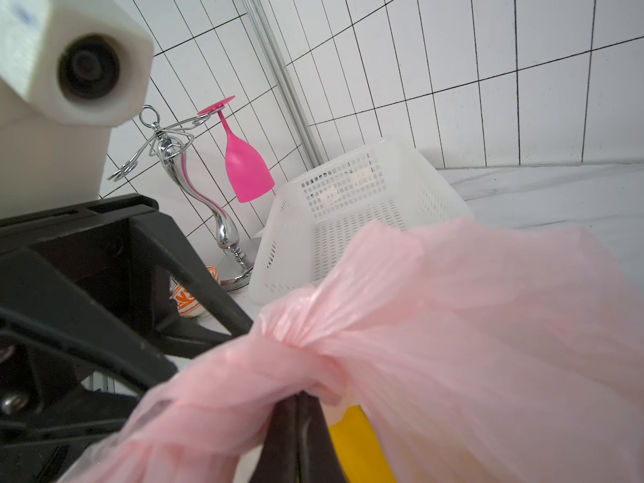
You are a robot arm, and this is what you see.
What's the range from the camera to the spot at <240, 75>? Measure in m.
Estimated at 0.692 metres.
How far is the spot at <259, 263> from where the picture was taken? Measure in m.
Close to 0.375 metres.
Which is farther out, the spot at <61, 250> or the spot at <259, 144>?
The spot at <259, 144>, by depth.
Tell me how far it is between the spot at <386, 207> and the spot at <259, 144>. Measure in m.
It comes to 0.411 metres.
Depth to the spot at <304, 464>, please. Measure in m.
Its depth is about 0.060 metres.
Work out how far the spot at <386, 207> is from the camera's viewpoint. Measure in m.
The depth is 0.564 metres.
What distance separates the spot at <219, 157> from the camera? Measure in m.
Around 0.667 metres.
